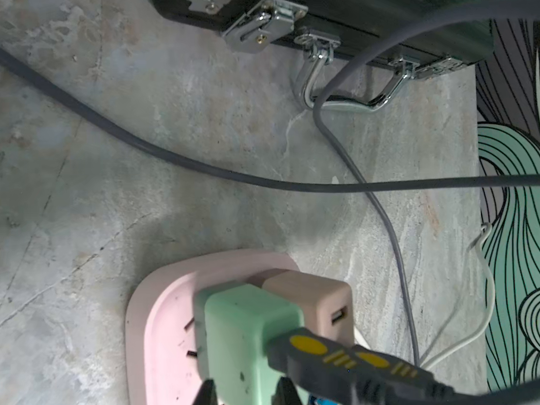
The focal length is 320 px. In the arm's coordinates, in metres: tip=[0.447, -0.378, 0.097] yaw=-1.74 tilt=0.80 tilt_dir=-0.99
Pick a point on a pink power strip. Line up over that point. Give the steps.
Pink power strip: pixel (162, 367)
Spot straight below the gripper: (170, 337)
Error right in the picture: about -0.003 m
Error up in the picture: about -0.011 m
Picture right, in the arm's axes = (cos(yaw), sin(yaw)) = (cos(-1.74), sin(-1.74)) = (-0.168, -0.986)
Picture up, in the arm's axes = (-sin(yaw), cos(yaw)) = (0.986, -0.168)
Move = error right * picture right + error up * picture up = -0.003 * (-0.168, -0.986) + (-0.011) * (0.986, -0.168) = (-0.010, 0.005) m
Target = tip + move = (0.447, -0.378) + (-0.010, 0.005) = (0.437, -0.373) m
Length of the move = sqrt((-0.010)^2 + 0.005^2) = 0.011 m
Lined up to begin with (within 0.02 m)? 0.011 < 0.02, so yes
